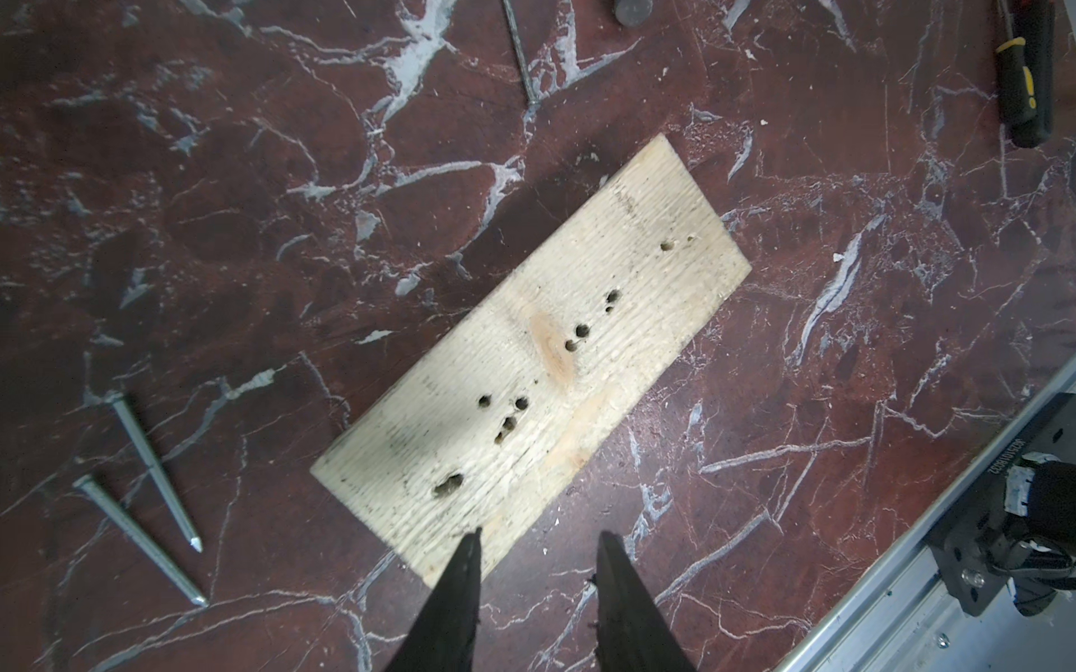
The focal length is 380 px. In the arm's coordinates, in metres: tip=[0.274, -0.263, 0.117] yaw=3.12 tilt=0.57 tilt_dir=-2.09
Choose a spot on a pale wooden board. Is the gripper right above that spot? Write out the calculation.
Pale wooden board: at (423, 437)
Spot straight below the gripper: (491, 469)
Offset right in the picture ≈ -0.026 m
Offset up in the picture ≈ 0.014 m
Picture right, in the arm's axes = (cos(yaw), sin(yaw)) = (cos(3.12), sin(3.12)) = (-1.000, 0.022)
Picture up, in the arm's axes = (-sin(yaw), cos(yaw)) = (-0.022, -1.000)
Move = offset right × picture right + offset up × picture up = -0.026 × (-1.000, 0.022) + 0.014 × (-0.022, -1.000) = (0.026, -0.015) m
Target = tip + move = (0.274, -0.263) + (0.026, -0.015) = (0.300, -0.278) m
Distance to move = √(0.026² + (-0.015)²) = 0.030 m
Lined up (within 0.02 m)? 0.030 ≥ 0.02, so no
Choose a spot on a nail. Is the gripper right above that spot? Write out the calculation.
Nail: at (121, 407)
Spot straight below the gripper: (491, 469)
Offset right in the picture ≈ -0.142 m
Offset up in the picture ≈ 0.025 m
Picture right, in the arm's axes = (cos(yaw), sin(yaw)) = (cos(3.12), sin(3.12)) = (-1.000, 0.022)
Picture up, in the arm's axes = (-sin(yaw), cos(yaw)) = (-0.022, -1.000)
Move = offset right × picture right + offset up × picture up = -0.142 × (-1.000, 0.022) + 0.025 × (-0.022, -1.000) = (0.141, -0.028) m
Target = tip + move = (0.274, -0.263) + (0.141, -0.028) = (0.415, -0.291) m
Distance to move = √(0.141² + (-0.028)²) = 0.144 m
Lined up (within 0.02 m)? 0.144 ≥ 0.02, so no
